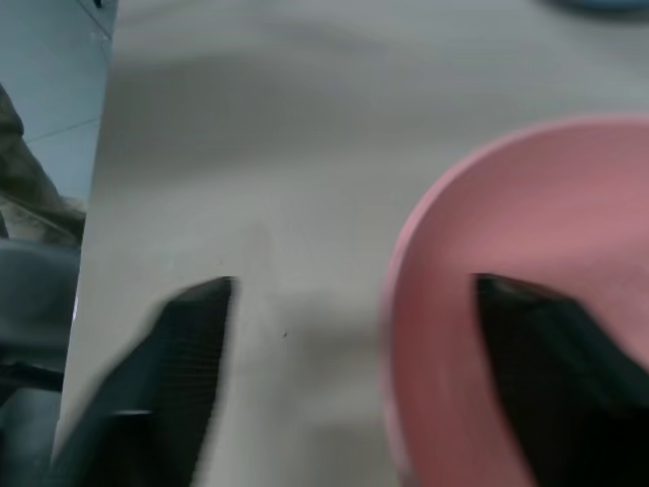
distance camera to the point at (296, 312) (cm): 14.0
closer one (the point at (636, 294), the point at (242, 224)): point at (636, 294)
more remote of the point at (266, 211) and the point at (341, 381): point at (266, 211)
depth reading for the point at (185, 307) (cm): 7.7
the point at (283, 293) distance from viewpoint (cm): 14.5
